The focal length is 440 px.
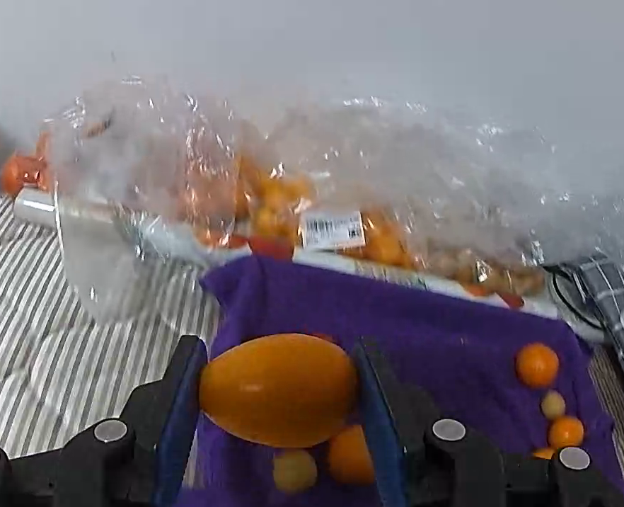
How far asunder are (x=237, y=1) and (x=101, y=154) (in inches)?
7.26

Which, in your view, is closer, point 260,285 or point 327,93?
point 260,285

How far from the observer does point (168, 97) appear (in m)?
0.343

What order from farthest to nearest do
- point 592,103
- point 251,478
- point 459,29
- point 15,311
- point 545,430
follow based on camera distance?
point 592,103
point 459,29
point 545,430
point 15,311
point 251,478

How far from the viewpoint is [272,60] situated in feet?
1.250

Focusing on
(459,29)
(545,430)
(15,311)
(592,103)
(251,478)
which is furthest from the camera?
(592,103)

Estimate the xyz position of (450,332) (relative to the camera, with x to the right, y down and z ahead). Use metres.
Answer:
(0.124, 0.071, 0.372)

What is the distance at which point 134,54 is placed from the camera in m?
0.368

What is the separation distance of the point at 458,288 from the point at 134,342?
11.12 inches

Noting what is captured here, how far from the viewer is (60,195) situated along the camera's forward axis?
12.29 inches

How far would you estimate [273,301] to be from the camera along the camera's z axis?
12.89 inches

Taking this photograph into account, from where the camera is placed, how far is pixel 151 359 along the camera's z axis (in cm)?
28.1

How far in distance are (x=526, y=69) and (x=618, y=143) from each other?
0.194 m

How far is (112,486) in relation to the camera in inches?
2.50

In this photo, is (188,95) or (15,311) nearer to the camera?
(15,311)

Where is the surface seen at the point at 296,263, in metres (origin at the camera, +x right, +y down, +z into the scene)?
(-0.012, 0.008, 0.338)

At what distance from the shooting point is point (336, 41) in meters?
0.372

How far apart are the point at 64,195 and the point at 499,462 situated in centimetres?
35.1

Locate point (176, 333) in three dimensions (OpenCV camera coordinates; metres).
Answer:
(-0.098, 0.059, 0.303)

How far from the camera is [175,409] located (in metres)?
0.085

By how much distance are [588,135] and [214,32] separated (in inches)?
17.67

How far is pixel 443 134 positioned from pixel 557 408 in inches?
10.95

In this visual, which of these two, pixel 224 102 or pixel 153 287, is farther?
pixel 224 102
